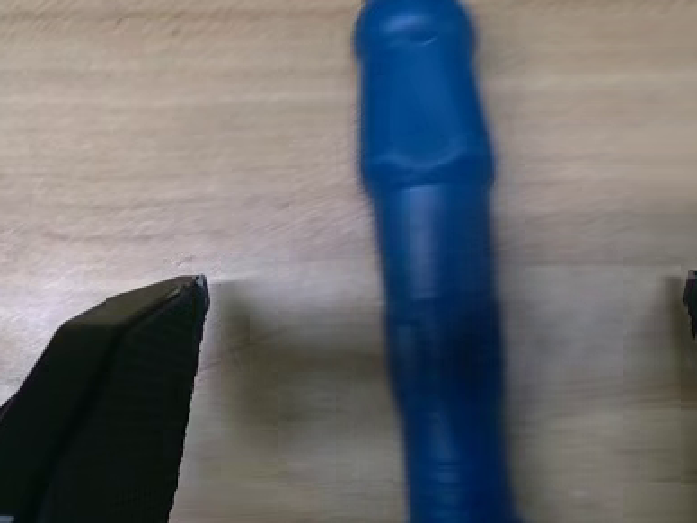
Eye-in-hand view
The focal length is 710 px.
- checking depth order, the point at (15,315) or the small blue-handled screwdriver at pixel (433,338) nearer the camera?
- Should be the small blue-handled screwdriver at pixel (433,338).
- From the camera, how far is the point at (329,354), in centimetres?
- Roughly 11.4 centimetres from the viewpoint.
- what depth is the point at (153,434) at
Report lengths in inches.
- Approximately 3.3 inches.
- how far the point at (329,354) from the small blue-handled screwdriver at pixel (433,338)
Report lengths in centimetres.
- 2.2 centimetres or so.
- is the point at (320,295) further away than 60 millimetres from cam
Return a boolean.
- True
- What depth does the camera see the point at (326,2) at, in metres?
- Roughly 0.122 metres.
